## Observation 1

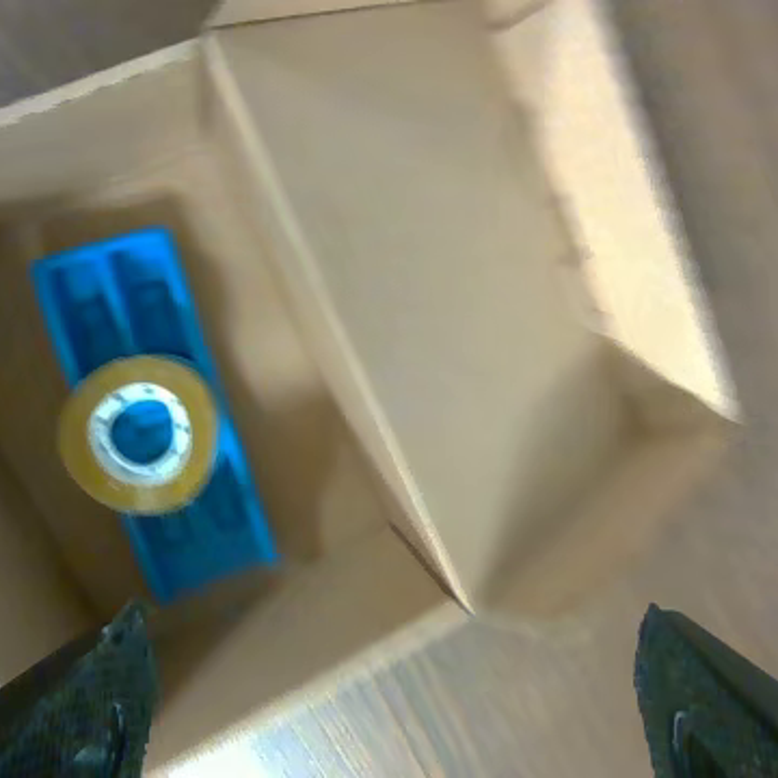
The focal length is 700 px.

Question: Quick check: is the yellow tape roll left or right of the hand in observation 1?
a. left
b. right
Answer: a.

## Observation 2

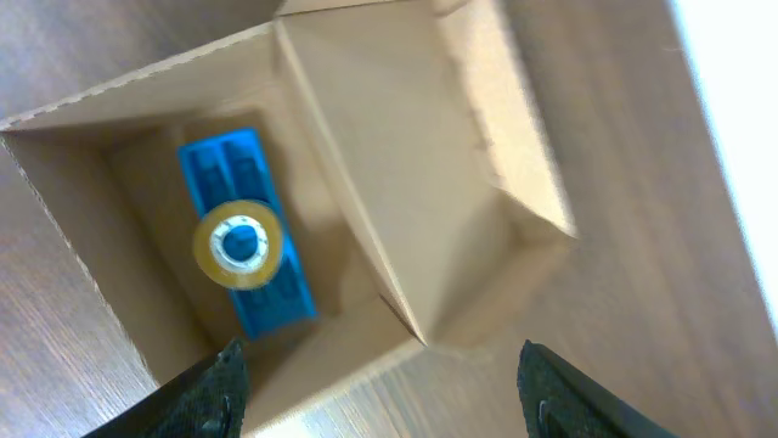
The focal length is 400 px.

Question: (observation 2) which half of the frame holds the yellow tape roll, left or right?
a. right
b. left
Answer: b.

